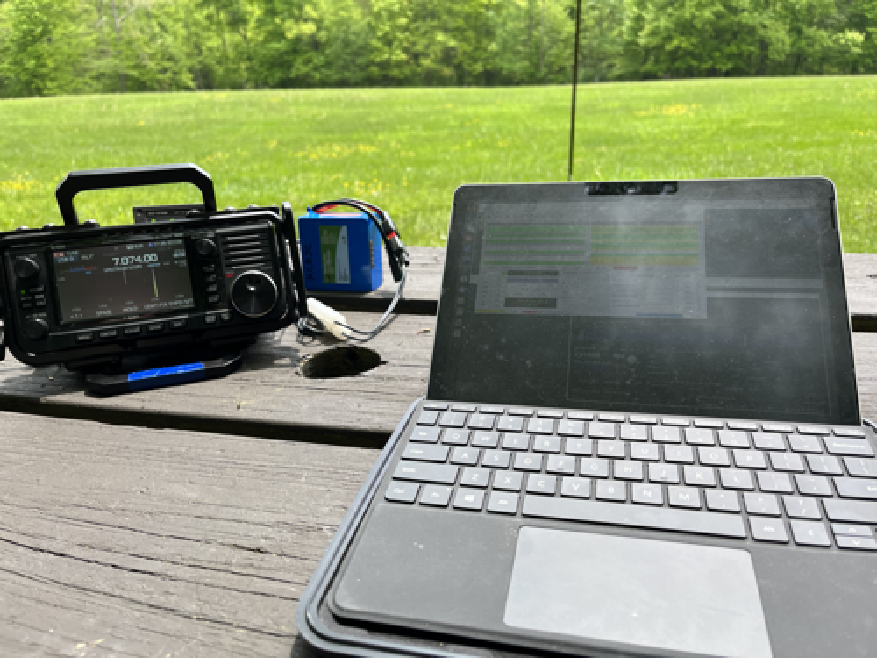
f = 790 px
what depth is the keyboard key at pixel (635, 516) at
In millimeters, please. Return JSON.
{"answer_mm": 373}
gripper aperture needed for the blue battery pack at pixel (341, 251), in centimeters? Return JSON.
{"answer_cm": 8.2}
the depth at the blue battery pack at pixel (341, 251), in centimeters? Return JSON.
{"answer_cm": 71.0}
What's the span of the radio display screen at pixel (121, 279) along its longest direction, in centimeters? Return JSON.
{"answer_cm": 9.0}
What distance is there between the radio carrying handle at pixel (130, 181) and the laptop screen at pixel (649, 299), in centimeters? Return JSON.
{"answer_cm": 36.5}
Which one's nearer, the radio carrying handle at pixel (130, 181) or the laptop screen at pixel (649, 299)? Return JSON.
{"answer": "laptop screen"}
